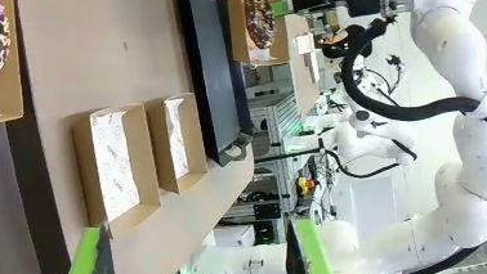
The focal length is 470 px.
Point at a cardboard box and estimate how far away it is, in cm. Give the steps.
Position in the image: (133, 116)
Edge pixels: (106, 110), (128, 229)
Apparent size = sqrt((128 - 106)^2 + (229 - 110)^2) = 121 px
Actual size ≈ 15.1 cm
Distance from the camera = focal length * actual size / apparent size = 470 * 15.1 / 121 = 58.7 cm
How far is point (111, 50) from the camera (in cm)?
61.6
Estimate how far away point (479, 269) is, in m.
4.263
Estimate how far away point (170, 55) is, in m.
0.796
